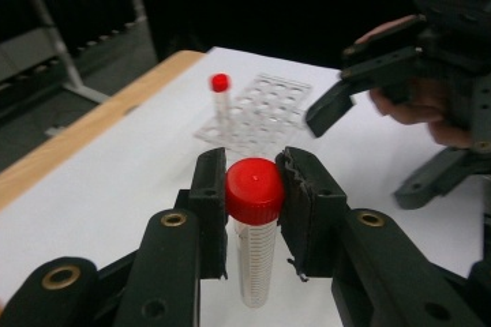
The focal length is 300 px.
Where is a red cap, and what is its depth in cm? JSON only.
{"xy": [255, 192], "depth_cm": 9.0}
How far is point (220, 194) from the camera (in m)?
0.078
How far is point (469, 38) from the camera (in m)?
0.176
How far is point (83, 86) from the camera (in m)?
1.750
